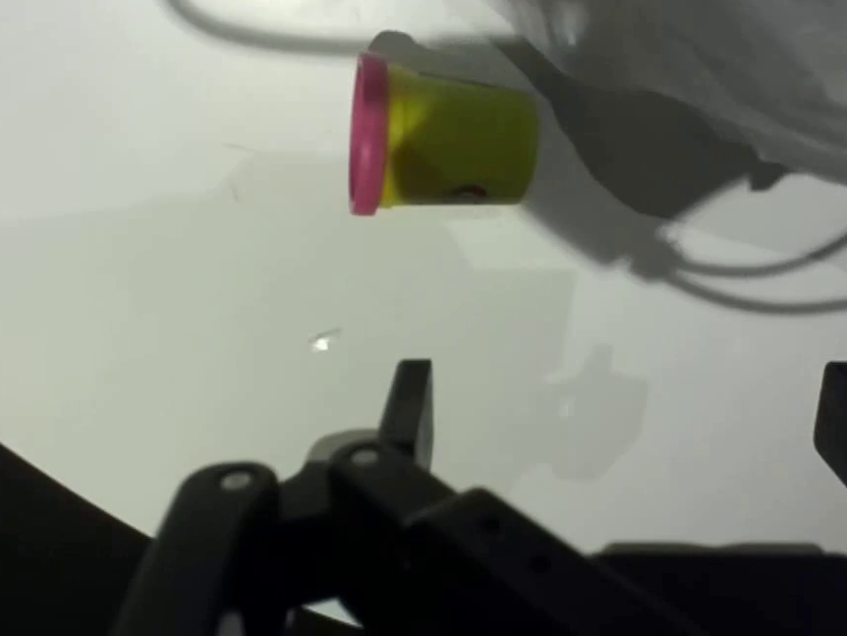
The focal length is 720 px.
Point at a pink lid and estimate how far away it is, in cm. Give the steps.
Pixel: (368, 128)
Edge pixels: (364, 214), (374, 55)
Size in the image = sqrt((374 - 364)**2 + (214 - 55)**2) = 159 px
Actual size ~ 4.7 cm
Depth = focal length * actual size / size in the image = 720 * 4.7 / 159 = 21.3 cm
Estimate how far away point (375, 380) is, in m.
0.320
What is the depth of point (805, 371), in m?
0.340
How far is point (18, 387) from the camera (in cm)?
30.9
